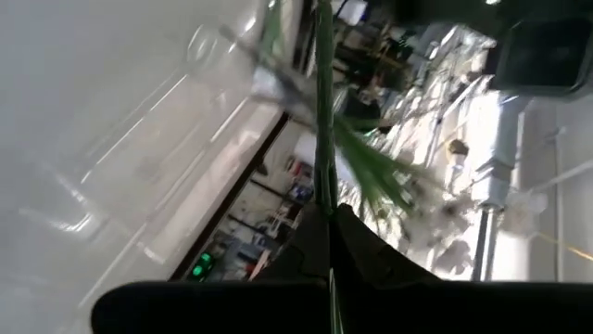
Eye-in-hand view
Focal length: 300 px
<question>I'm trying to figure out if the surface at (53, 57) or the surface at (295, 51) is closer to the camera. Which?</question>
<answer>Of the surface at (53, 57) and the surface at (295, 51), the one in front from the camera's view is the surface at (53, 57).</answer>
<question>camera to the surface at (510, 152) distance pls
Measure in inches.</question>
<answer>The camera is separated from the surface at (510, 152) by 119.5 inches.</answer>
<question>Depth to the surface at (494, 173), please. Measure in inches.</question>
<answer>Looking through the camera, the surface at (494, 173) is about 117.3 inches away.</answer>
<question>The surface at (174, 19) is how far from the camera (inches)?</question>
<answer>From the look of it, the surface at (174, 19) is 9.2 inches from the camera.</answer>
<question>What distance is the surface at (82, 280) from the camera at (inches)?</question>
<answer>In camera coordinates, the surface at (82, 280) has a depth of 11.6 inches.</answer>
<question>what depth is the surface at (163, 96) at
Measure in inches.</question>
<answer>From where the picture was taken, the surface at (163, 96) is about 10.7 inches away.</answer>
